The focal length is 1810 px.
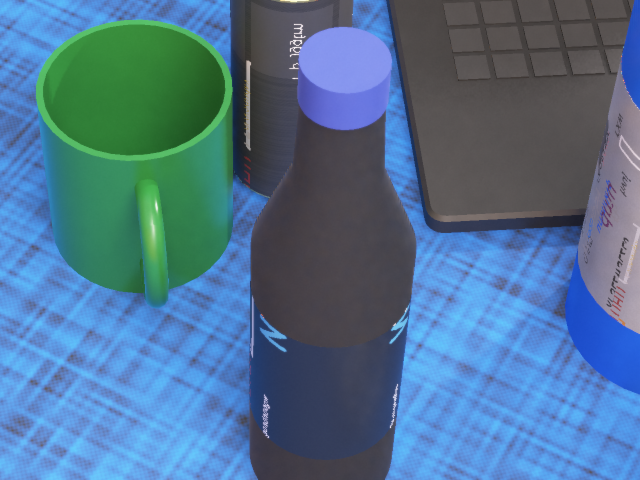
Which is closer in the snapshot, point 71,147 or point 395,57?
point 71,147

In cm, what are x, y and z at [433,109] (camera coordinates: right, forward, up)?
(5.5, 87.0, 6.3)

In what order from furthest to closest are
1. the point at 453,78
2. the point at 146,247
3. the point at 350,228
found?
1. the point at 453,78
2. the point at 146,247
3. the point at 350,228

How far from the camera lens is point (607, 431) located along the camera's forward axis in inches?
30.31

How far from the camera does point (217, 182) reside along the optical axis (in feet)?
2.561

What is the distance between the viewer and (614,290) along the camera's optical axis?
0.747 m

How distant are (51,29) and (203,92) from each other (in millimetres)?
141

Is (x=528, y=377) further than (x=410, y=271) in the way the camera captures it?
Yes

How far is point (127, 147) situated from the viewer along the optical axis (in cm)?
85.0

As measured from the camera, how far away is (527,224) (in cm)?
83.5

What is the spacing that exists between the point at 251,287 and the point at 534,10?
0.313m

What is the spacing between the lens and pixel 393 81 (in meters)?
0.897

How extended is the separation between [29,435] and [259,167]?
6.46 inches

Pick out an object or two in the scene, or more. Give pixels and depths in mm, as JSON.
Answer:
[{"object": "mug", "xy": [138, 113], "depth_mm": 834}]

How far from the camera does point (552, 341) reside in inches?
31.46

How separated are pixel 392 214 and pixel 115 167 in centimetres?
16.0

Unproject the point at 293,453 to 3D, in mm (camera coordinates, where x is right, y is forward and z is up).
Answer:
(-10, 710, -84)

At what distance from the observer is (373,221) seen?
620 mm
